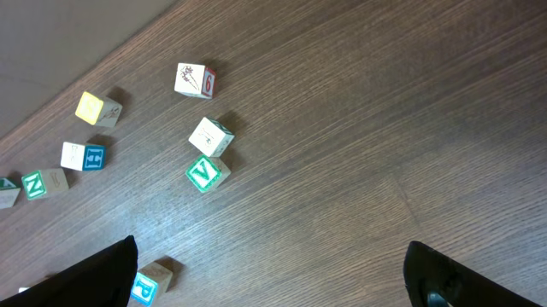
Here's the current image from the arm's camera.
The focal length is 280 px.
If you scatter-plot the objects' pixel coordinates on matplotlib's default y-up axes without inverting them, which of the blue-bordered cube at pixel (82, 157) or the yellow cube at pixel (99, 110) is plotted higher? the blue-bordered cube
If this image were shown on a transparent display and viewed from its front, is the green-lettered cube at pixel (208, 171) to the right or left of the yellow cube at pixel (99, 110)? right
Where should a robot be, left or right of the yellow cube at pixel (99, 110), to pull it away from the side edge of the picture it's nearest? right
When the white cube at pixel (211, 137) is spotted before the blue-bordered cube at pixel (82, 157) during a straight side-to-side glance across the photo, toward which side, right or left, is the glance moving? left
